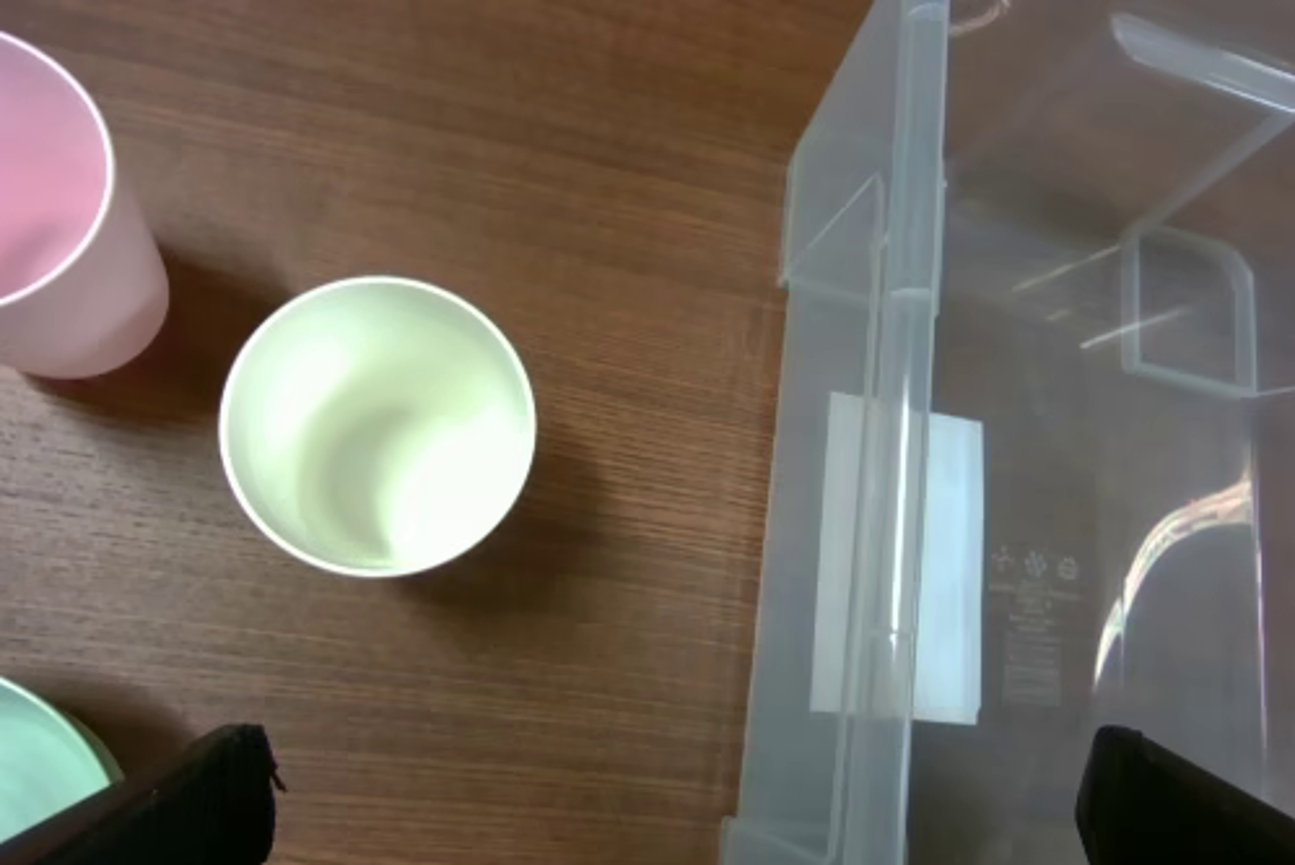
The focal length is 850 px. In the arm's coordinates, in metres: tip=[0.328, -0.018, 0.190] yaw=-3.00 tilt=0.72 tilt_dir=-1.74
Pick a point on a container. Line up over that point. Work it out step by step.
Container: pixel (1137, 507)
Going straight down, the gripper lands at: (522, 692)
Error right in the image ≈ 0.260 m
Error up in the image ≈ 0.077 m
Image right, in the arm's axes = (cos(yaw), sin(yaw)) = (cos(-3.00), sin(-3.00)) = (-0.990, -0.141)
Image up, in the arm's axes = (-sin(yaw), cos(yaw)) = (0.141, -0.990)
Move = error right × image right + error up × image up = 0.260 × (-0.990, -0.141) + 0.077 × (0.141, -0.990) = (-0.247, -0.113) m
Goal = tip + move = (0.328, -0.018) + (-0.247, -0.113) = (0.081, -0.131) m
Distance to move = √((-0.247)² + (-0.113)²) = 0.272 m
Lined up before the move (within 0.02 m)? 0.272 ≥ 0.02, so no
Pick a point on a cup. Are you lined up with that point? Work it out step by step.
Cup: pixel (1, 248)
Going straight down, the gripper lands at: (522, 692)
Error right in the image ≈ -0.173 m
Error up in the image ≈ 0.139 m
Image right, in the arm's axes = (cos(yaw), sin(yaw)) = (cos(-3.00), sin(-3.00)) = (-0.990, -0.141)
Image up, in the arm's axes = (-sin(yaw), cos(yaw)) = (0.141, -0.990)
Move = error right × image right + error up × image up = -0.173 × (-0.990, -0.141) + 0.139 × (0.141, -0.990) = (0.191, -0.113) m
Goal = tip + move = (0.328, -0.018) + (0.191, -0.113) = (0.519, -0.131) m
Distance to move = √(0.191² + (-0.113)²) = 0.222 m
Lined up (within 0.02 m)? 0.222 ≥ 0.02, so no
